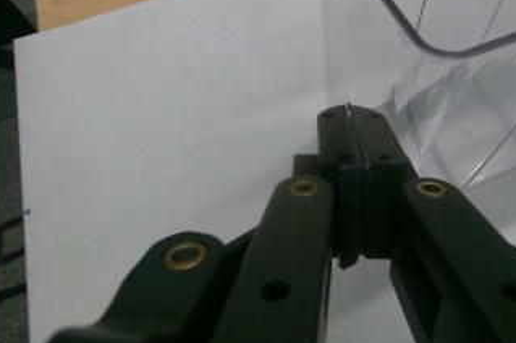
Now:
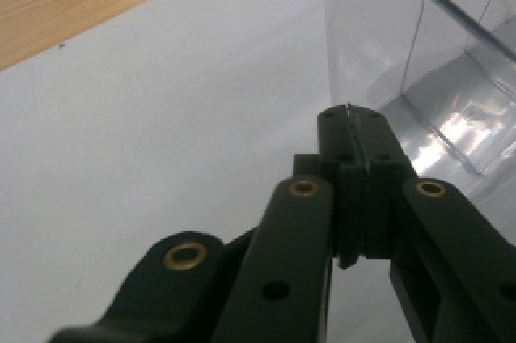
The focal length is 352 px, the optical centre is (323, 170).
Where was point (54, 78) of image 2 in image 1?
out of view
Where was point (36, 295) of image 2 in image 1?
[318, 98]
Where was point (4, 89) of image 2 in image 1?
out of view
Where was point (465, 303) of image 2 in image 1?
on the gripper
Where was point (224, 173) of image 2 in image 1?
[455, 46]
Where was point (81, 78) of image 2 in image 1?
out of view
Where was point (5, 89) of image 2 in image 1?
out of view
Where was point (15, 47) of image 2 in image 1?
out of view
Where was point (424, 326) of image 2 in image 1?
on the gripper
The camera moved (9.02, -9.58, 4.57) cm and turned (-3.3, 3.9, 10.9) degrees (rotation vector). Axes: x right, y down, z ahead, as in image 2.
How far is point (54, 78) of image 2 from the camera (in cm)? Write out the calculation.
Same point in image 1: out of view, so can't triangulate
Depth ~ 18.2 cm
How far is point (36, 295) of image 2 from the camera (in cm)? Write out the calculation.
Same point in image 1: (318, 98)
Lens distortion: small
With the camera's turn undone = (318, 98) rotated by (3.3, -3.9, -10.9) degrees = (278, 81)
Disparity in x = 278 - 36 = 242 px
Pixels from centre = 278 - 323 = -45 px
Depth = (focal length * move right - pixels from centre * move ahead) / disparity = (352 * 9.02 - (-45) * 4.57) / 242 = (3175.04 - (-205.65)) / 242 = 3380.69 / 242 = 14.0 cm
